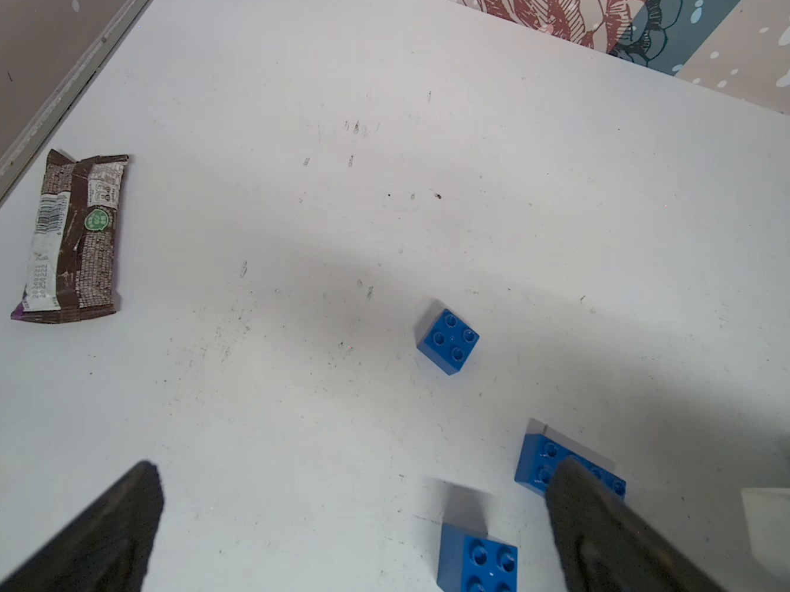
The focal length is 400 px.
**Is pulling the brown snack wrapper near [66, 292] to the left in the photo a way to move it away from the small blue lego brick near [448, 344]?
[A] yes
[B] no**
[A]

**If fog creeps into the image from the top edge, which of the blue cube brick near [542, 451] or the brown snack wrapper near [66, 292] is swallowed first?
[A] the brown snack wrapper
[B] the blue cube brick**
[A]

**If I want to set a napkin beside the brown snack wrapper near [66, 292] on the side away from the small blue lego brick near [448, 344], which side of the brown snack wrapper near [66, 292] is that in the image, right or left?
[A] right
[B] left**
[B]

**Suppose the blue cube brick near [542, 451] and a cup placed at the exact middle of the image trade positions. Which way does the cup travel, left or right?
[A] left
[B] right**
[B]

